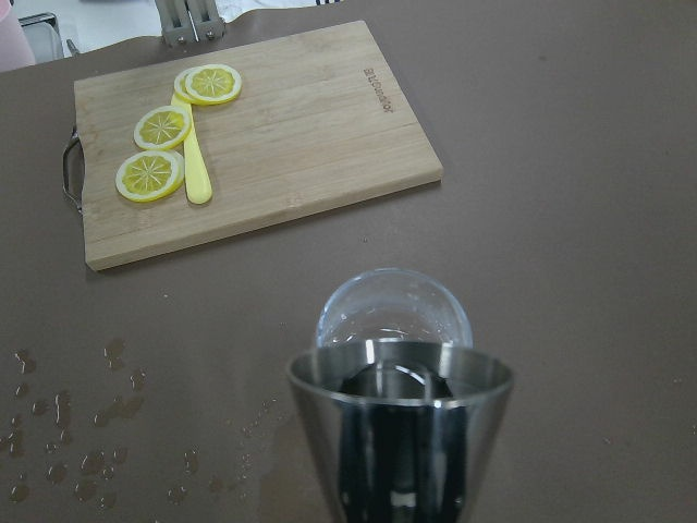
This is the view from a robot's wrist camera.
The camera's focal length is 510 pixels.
Operator: If I'm looking through this camera, how far away is the spot at pixel <127, 108>? Use a full sentence.
Robot: Along the camera's viewing axis, the spot at pixel <127, 108> is 52.0 cm out.
Operator: How far is the spot at pixel <572, 232> from me, looking through this camera? Use a full sentence.
Robot: From the lens, the spot at pixel <572, 232> is about 45.6 cm away.
Operator: I'd like the distance from the camera to the spot at pixel <637, 84>. Use a full sentence.
Robot: Along the camera's viewing axis, the spot at pixel <637, 84> is 54.9 cm out.
Operator: Report the point-to-point distance between the spot at pixel <127, 108> and the spot at pixel <334, 94>. Reply in plain English.
Robot: Straight-line distance, the spot at pixel <127, 108> to the spot at pixel <334, 94>: 21.3 cm.
Operator: how far between the spot at pixel <572, 232> and the spot at pixel <147, 140>
Use a full sentence.
Robot: From the spot at pixel <572, 232> to the spot at pixel <147, 140> it is 40.6 cm.
Operator: Find the real distance, not the image one, between the spot at pixel <17, 505> and the spot at pixel <37, 353>. Use a full sentence.
Robot: The 3D distance between the spot at pixel <17, 505> and the spot at pixel <37, 353> comes to 11.3 cm.
Operator: How far from the camera would you say the spot at pixel <334, 94> is? Use a full sentence.
Robot: In camera coordinates, the spot at pixel <334, 94> has a depth of 52.7 cm.
Operator: Which one is less deep in the scene, the spot at pixel <147, 140> or the spot at pixel <37, 353>? Use a full sentence.
Robot: Looking at the spot at pixel <147, 140> and the spot at pixel <37, 353>, what sits nearer the lens is the spot at pixel <37, 353>.
